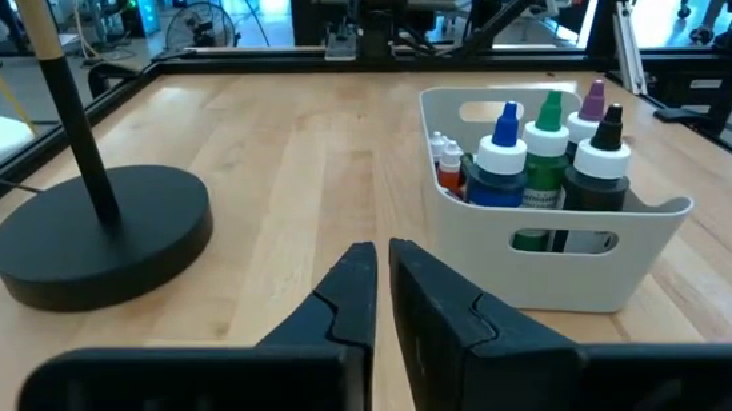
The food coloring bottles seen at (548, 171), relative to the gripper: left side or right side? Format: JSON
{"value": "right"}
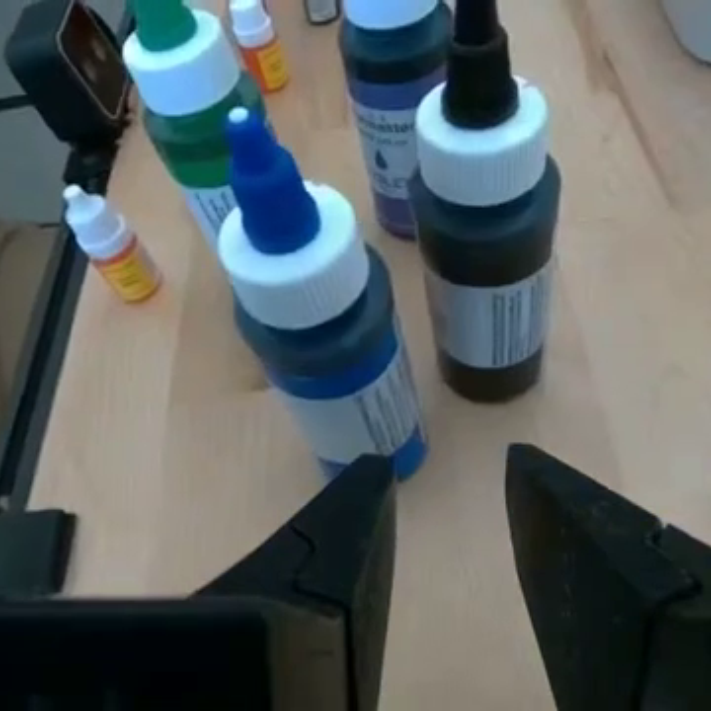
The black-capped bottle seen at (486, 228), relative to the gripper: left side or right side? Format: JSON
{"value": "right"}
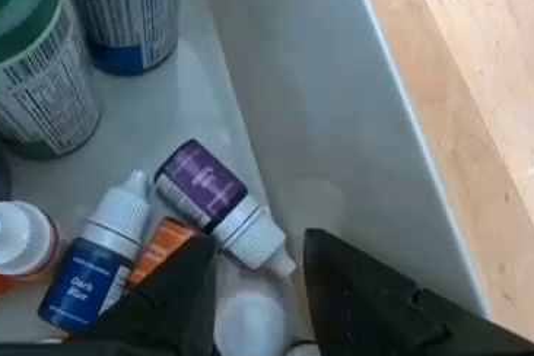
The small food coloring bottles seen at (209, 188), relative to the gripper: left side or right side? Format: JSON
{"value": "left"}
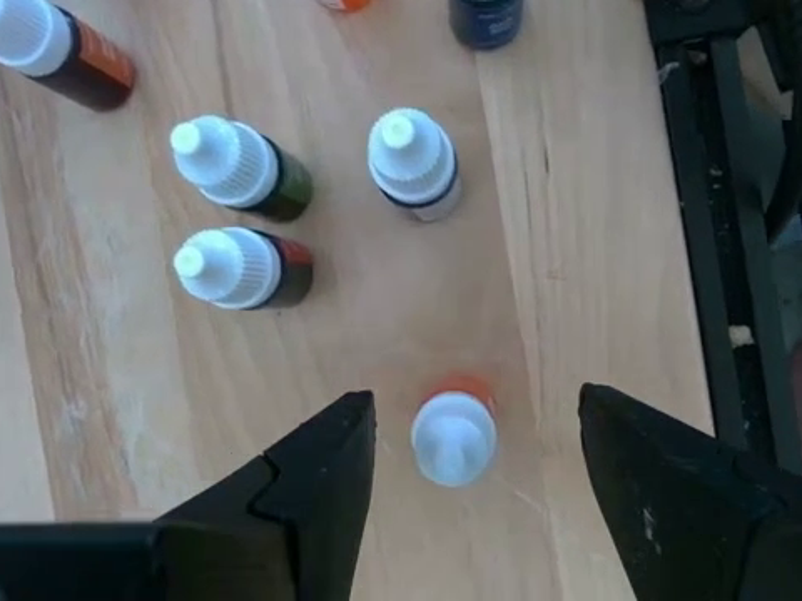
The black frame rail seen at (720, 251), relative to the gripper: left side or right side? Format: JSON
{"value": "right"}
